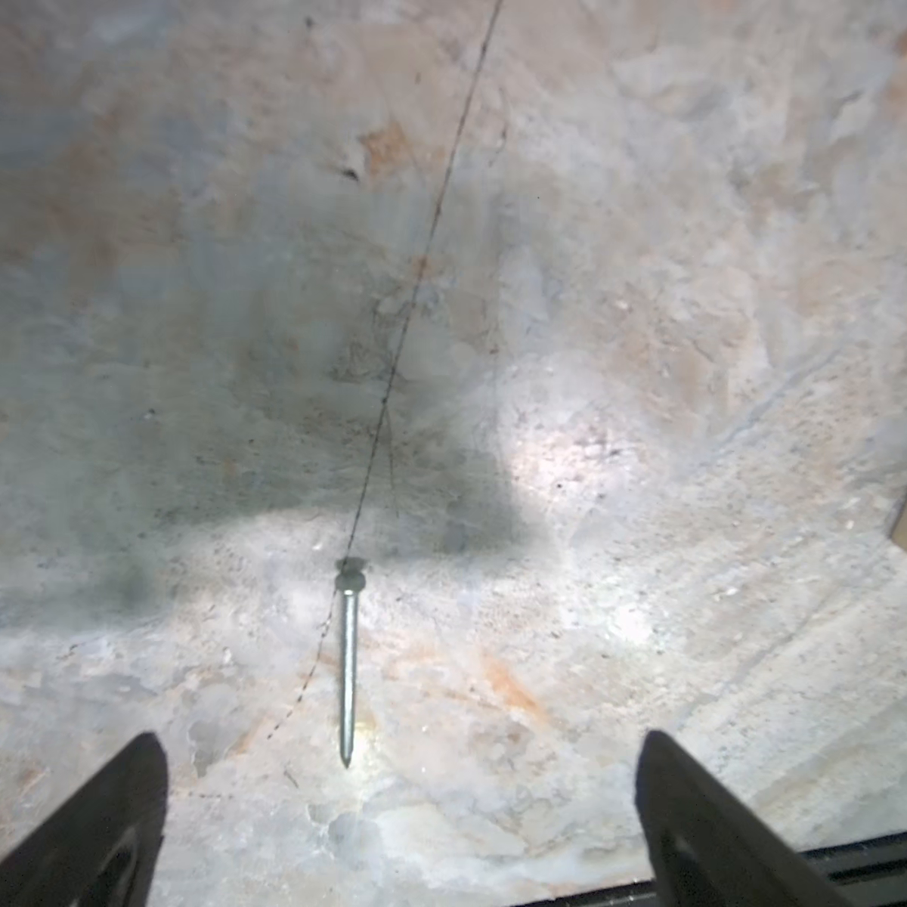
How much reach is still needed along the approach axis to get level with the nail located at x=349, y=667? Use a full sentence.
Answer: Along the gripper's pointing direction, the nail located at x=349, y=667 lies ahead of the fingertips by 2.9 cm.
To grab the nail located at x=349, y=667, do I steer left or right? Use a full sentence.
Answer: The lateral correction needed for the nail located at x=349, y=667 is to the left.
